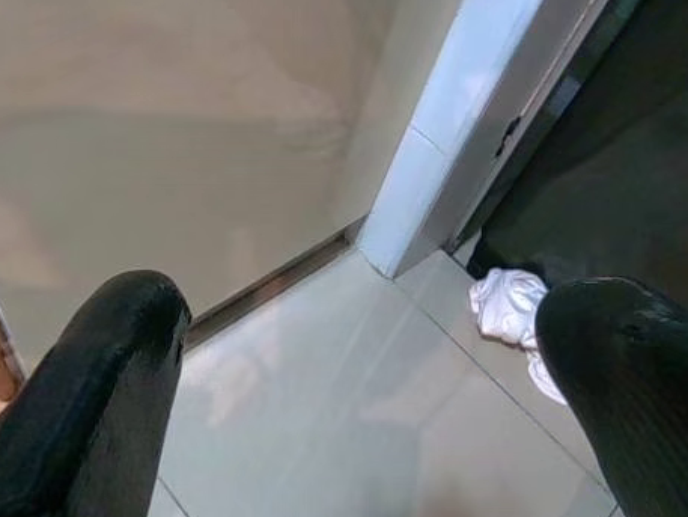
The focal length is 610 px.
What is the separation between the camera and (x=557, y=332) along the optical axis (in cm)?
9.6

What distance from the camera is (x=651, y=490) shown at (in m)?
0.08

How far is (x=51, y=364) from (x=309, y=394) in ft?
2.87

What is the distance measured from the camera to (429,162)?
2.856 feet

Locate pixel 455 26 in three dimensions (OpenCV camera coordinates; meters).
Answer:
(0.133, -0.279, 0.742)

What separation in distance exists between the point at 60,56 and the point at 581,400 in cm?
39.9

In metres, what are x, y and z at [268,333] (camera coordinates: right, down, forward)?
(-0.121, 0.119, 0.957)

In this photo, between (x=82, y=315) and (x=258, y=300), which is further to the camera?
(x=258, y=300)

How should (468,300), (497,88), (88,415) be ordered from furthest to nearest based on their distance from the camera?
1. (468,300)
2. (497,88)
3. (88,415)

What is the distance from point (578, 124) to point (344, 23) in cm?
46.5

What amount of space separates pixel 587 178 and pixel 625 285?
3.008 feet

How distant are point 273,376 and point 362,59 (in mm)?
489

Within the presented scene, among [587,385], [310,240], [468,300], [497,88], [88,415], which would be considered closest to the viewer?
[88,415]

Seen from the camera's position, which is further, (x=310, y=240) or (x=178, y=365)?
(x=310, y=240)

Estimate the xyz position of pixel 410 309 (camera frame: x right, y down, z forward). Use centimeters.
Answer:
(11.2, 8.9, 105.2)

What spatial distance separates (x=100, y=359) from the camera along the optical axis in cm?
7.0

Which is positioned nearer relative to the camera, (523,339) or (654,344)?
(654,344)

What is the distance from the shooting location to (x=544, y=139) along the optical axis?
946 millimetres

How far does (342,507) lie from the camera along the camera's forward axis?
850 mm

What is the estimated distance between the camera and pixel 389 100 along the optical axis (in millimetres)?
774

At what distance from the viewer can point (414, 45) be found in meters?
0.72

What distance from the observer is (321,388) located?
93.2 centimetres

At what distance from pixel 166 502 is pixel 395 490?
32.3 centimetres
